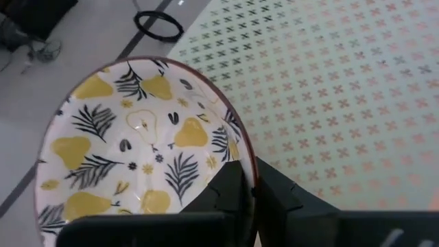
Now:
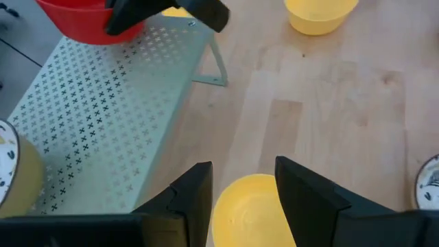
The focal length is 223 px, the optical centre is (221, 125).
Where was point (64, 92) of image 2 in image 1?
[258, 30]
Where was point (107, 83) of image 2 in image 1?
[336, 34]
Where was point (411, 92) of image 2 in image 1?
out of view
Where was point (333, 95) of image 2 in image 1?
out of view
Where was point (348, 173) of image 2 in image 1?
out of view
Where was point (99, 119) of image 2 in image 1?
[325, 90]
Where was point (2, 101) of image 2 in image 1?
[76, 17]
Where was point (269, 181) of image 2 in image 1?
out of view
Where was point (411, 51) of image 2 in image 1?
out of view
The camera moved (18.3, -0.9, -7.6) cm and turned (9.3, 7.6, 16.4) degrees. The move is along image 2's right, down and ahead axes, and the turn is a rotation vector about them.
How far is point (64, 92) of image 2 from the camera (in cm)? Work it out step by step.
Same point in image 1: (258, 30)
Lens distortion: small
Corrected for the turn = (258, 30) rotated by (-9.3, -7.6, -16.4) degrees = (206, 68)
Shift in x = 206 - 64 = 142 px
Pixels from centre = 206 - 221 = -15 px
Depth = (focal length · move right - pixels from centre · move ahead) / shift = (223 · 18.3 - (-15) · (-7.6)) / 142 = (4080.9 - 114) / 142 = 3966.9 / 142 = 27.9 cm
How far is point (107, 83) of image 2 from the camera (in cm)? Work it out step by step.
Same point in image 1: (336, 34)
Lens distortion: small
Corrected for the turn = (336, 34) rotated by (-9.3, -7.6, -16.4) degrees = (274, 55)
Shift in x = 274 - 107 = 167 px
Pixels from centre = 274 - 221 = 53 px
Depth = (focal length · move right - pixels from centre · move ahead) / shift = (223 · 18.3 - 53 · (-7.6)) / 167 = (4080.9 - (-402.8)) / 167 = 4483.7 / 167 = 26.8 cm
